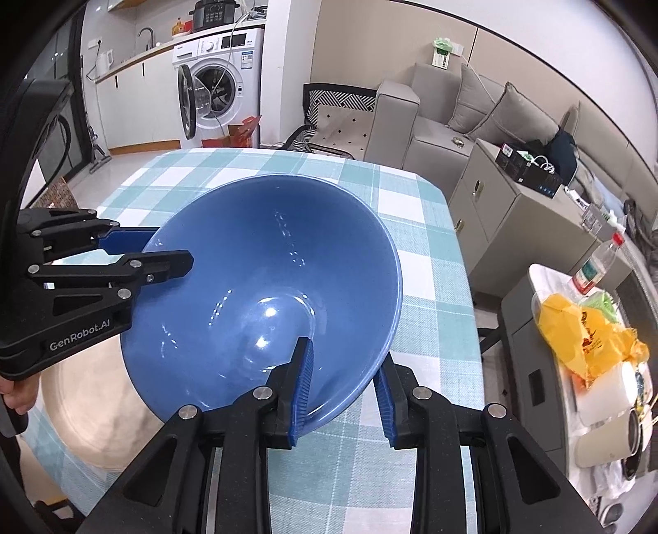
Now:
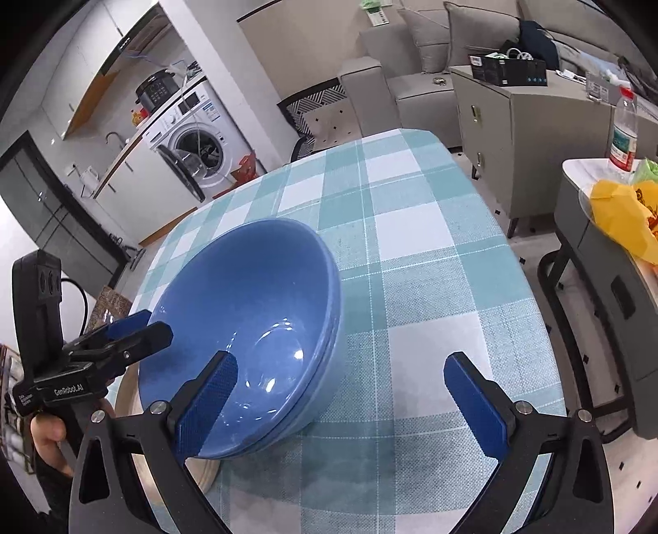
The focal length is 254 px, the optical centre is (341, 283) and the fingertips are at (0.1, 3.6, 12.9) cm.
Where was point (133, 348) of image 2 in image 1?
[158, 273]
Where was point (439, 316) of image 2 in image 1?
[410, 352]
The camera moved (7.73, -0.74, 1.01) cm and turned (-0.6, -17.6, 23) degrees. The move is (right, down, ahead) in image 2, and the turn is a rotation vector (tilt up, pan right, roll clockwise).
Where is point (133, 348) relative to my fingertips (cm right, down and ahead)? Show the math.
Same point in image 1: (158, 273)
Lens distortion: too large to triangulate
Depth ≈ 11.6 cm
Right of the camera ≈ -13.3 cm
Down from the camera ≈ 4.1 cm
Offset = (right, down, depth) - fingertips = (-13.3, 4.1, 11.6) - (0.1, 3.6, 12.9) = (-13.4, 0.5, -1.3) cm
If I closed now, would that point be between the fingertips? no
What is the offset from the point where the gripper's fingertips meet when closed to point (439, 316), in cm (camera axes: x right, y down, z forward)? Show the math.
Same point in image 1: (410, 352)
Lens distortion: small
Without the rotation = (410, 352) rotated by (0.6, 17.6, -23) degrees = (529, 305)
Shift in x = 529 - 439 = 90 px
Pixels from centre = 529 - 341 = 188 px
Depth = (focal length × move right - pixels from centre × move ahead) / shift = (254 × 7.73 - 188 × 1.01) / 90 = (1963.42 - 189.88) / 90 = 1773.54 / 90 = 19.7 cm
Right of the camera ≈ 8.1 cm
Down from the camera ≈ 2.7 cm
Offset = (right, down, depth) - fingertips = (8.1, 2.7, 19.7) - (0.1, 3.6, 12.9) = (8.0, -0.9, 6.8) cm
If I closed now, would that point be between the fingertips? no
